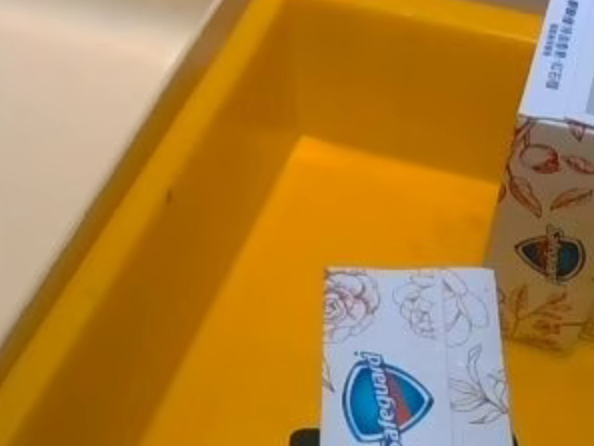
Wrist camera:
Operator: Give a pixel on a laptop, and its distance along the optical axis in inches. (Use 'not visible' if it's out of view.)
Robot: not visible
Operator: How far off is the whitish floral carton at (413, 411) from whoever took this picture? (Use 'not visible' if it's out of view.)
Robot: ~5.6 inches
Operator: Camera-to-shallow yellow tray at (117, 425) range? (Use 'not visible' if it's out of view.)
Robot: ~8.8 inches
